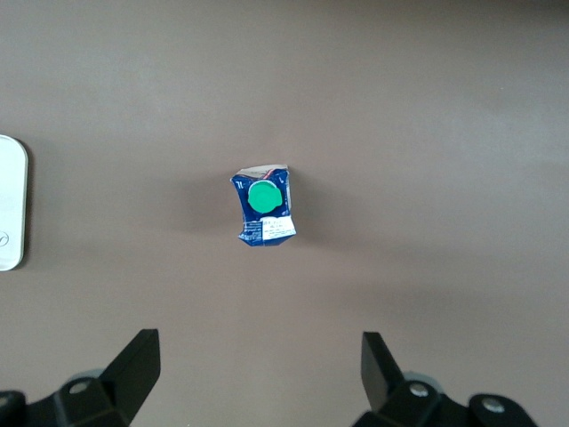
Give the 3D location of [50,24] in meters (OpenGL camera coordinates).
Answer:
(-0.353, 0.284, -0.509)

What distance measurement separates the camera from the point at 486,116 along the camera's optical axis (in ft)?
1.74

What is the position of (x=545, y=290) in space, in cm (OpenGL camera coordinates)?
(43.9, -12.8, -57.8)

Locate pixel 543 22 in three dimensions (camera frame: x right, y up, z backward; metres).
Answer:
(0.382, 0.286, -0.509)

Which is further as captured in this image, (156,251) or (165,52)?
(156,251)

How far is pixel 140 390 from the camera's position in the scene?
0.13 meters

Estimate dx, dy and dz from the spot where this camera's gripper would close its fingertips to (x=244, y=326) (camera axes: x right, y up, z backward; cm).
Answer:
(-6.1, -13.2, -42.6)

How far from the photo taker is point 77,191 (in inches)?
21.69

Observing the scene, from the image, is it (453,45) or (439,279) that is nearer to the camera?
(453,45)

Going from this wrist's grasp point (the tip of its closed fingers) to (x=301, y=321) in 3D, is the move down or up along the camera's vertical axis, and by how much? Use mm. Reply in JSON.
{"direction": "down", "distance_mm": 122}

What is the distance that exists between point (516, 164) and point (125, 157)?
62.2cm

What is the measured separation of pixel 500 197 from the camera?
0.55 meters

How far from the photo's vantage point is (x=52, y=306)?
584mm

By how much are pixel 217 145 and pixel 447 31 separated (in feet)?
1.27

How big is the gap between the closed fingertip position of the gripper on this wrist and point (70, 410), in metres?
0.08

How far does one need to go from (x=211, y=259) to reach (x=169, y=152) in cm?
18.4

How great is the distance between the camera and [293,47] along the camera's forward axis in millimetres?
514

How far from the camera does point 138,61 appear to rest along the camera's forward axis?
0.52 m

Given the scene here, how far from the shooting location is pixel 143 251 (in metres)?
0.57

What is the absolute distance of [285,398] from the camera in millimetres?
612

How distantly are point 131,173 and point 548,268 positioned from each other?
0.71m

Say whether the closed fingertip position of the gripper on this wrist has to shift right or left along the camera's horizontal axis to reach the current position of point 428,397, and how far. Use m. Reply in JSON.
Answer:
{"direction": "right", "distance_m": 0.053}

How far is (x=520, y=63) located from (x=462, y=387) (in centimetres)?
54.7

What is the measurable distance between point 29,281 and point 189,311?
275 millimetres

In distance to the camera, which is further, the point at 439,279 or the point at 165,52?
the point at 439,279
